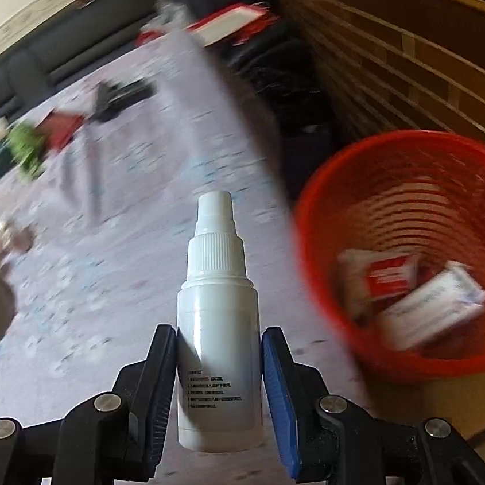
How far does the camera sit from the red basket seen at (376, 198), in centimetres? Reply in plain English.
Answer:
The red basket seen at (376, 198) is at a depth of 30.4 cm.
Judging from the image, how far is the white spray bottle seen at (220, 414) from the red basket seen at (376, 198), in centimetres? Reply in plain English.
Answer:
The actual distance between the white spray bottle seen at (220, 414) and the red basket seen at (376, 198) is close to 27.0 cm.
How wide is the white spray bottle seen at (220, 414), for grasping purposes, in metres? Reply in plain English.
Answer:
Measured across, the white spray bottle seen at (220, 414) comes to 0.026 m.
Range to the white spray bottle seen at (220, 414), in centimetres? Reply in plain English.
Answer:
Seen from the camera, the white spray bottle seen at (220, 414) lies at a depth of 10.0 cm.
